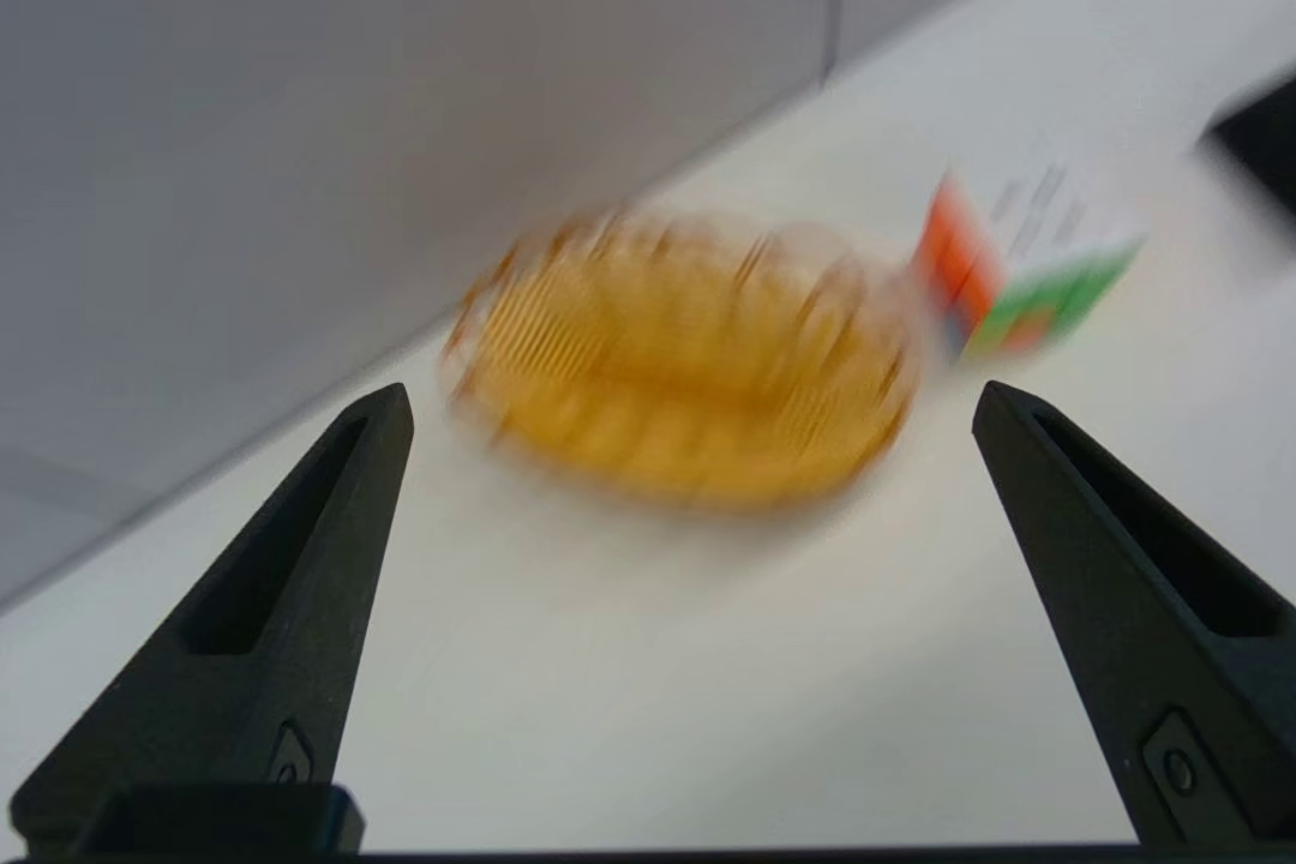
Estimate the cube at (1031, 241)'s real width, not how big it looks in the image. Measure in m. 0.083 m
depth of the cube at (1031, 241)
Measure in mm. 298 mm
